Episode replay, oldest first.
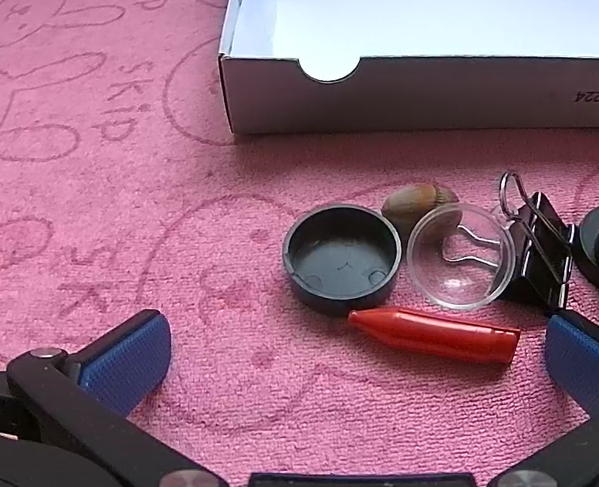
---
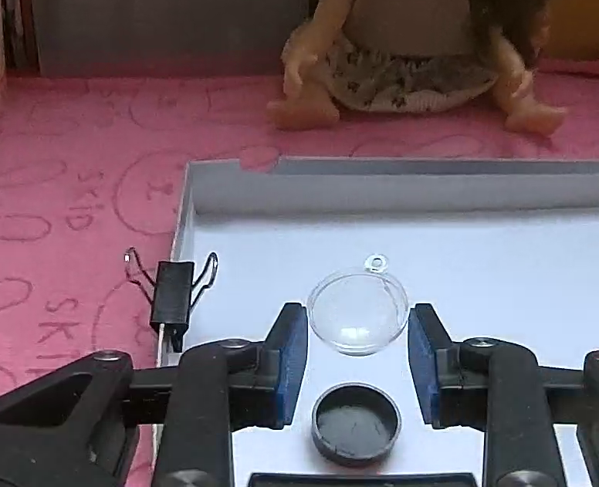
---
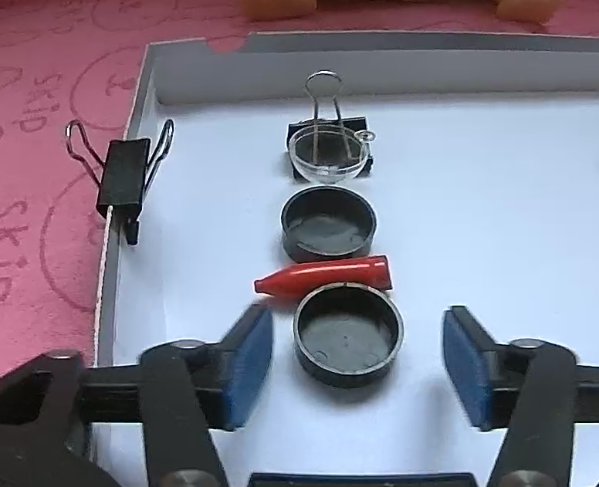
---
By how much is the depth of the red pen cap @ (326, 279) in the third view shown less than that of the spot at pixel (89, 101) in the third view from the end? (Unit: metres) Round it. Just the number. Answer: 0.05
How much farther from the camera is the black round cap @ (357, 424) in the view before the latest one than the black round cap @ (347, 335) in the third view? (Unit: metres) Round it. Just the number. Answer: 0.03
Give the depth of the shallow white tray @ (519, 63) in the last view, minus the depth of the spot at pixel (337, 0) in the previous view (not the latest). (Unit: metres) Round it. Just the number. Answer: -0.11
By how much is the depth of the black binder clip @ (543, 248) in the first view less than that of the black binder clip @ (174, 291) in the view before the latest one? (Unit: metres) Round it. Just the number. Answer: 0.07
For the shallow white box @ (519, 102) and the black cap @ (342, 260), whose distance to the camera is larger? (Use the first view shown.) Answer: shallow white box
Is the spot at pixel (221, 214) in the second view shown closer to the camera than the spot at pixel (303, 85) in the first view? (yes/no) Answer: No.
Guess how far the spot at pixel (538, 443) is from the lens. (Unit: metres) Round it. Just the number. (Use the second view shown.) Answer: 0.07
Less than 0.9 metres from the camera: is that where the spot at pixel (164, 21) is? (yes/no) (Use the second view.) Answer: Yes.
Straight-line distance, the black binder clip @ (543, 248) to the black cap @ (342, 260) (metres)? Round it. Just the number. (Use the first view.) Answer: 0.06
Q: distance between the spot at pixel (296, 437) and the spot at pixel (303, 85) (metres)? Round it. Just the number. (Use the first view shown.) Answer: 0.12
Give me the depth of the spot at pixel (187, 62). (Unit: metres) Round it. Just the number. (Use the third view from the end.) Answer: 0.25
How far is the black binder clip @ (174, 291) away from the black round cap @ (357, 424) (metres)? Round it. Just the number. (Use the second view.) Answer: 0.09
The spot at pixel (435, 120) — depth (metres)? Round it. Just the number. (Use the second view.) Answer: 0.40
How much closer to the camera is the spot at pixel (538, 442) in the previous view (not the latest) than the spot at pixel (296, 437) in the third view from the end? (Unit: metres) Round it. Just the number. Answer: 0.08
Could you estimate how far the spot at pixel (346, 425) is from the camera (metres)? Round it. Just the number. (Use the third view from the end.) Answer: 0.15
